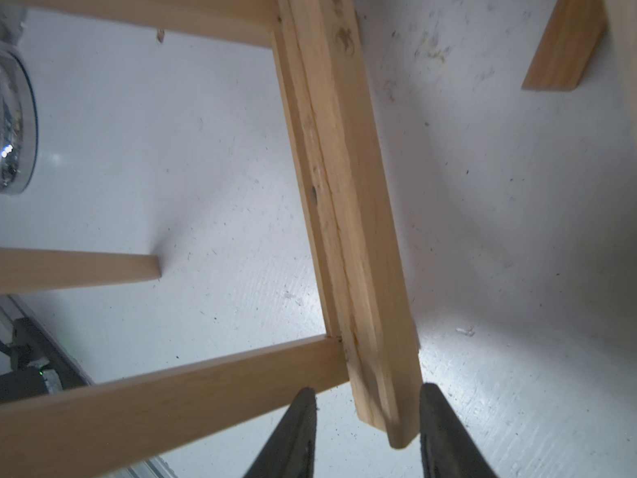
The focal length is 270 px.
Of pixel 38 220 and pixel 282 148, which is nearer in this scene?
pixel 282 148

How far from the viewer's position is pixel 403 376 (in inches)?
3.92

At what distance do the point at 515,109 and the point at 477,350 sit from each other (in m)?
0.11

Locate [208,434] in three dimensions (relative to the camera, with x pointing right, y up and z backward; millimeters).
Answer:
(-35, -58, -90)

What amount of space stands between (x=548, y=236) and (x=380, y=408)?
0.10m

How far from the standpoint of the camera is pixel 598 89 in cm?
10.4

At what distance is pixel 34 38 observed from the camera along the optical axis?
1.047ft

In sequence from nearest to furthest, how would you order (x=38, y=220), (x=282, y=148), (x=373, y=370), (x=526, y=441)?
1. (x=373, y=370)
2. (x=526, y=441)
3. (x=282, y=148)
4. (x=38, y=220)

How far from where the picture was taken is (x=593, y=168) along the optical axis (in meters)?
0.11

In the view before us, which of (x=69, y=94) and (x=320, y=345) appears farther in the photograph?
(x=69, y=94)

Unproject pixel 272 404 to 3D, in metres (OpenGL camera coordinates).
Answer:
(-0.016, -0.056, -0.100)

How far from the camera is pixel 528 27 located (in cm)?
11.4

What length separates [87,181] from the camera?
0.947 feet

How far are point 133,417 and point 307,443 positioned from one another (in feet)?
0.17

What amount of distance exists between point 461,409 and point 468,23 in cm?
17.7

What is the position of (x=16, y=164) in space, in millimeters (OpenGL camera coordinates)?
(-331, 77, -330)

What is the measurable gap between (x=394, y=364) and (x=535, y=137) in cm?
11.0

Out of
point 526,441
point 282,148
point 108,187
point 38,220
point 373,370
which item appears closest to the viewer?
point 373,370

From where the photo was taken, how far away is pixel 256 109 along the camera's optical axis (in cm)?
18.6

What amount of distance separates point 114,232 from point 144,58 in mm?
144

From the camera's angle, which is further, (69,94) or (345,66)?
(69,94)

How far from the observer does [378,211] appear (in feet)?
0.34

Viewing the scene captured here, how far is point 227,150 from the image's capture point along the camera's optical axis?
20.0cm
